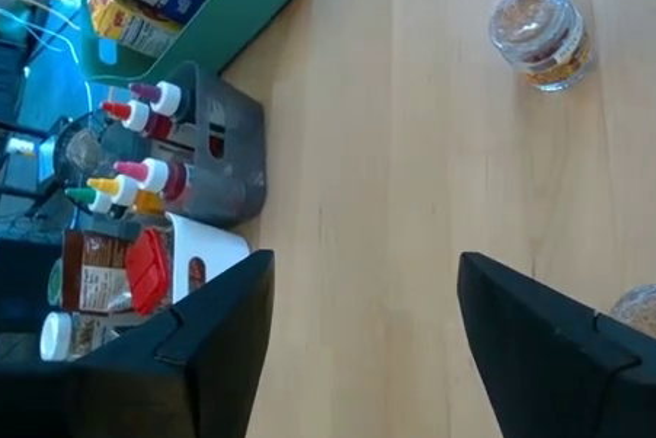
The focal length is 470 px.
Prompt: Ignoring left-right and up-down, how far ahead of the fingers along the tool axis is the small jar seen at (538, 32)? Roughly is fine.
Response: 0.15 meters.

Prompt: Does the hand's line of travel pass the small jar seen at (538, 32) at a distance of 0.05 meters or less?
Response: No.

